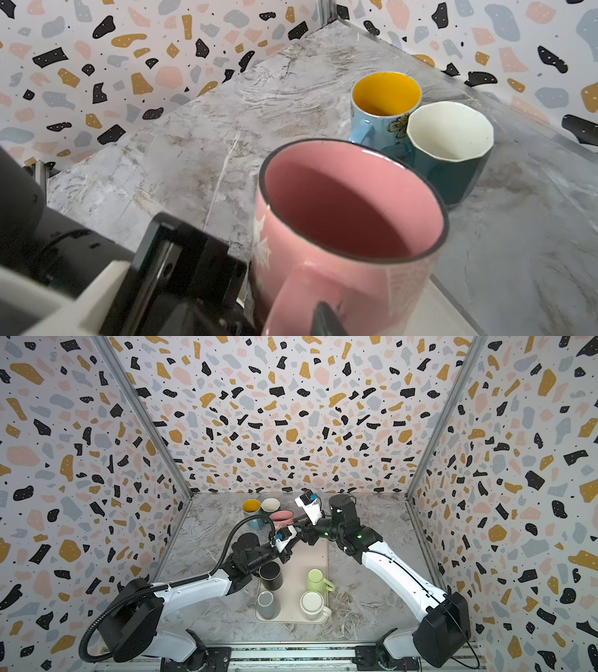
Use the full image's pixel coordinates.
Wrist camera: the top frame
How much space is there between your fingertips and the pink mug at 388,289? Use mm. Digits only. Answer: 42
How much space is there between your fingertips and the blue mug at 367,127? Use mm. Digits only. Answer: 340
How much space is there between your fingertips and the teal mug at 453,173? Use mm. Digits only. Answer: 331
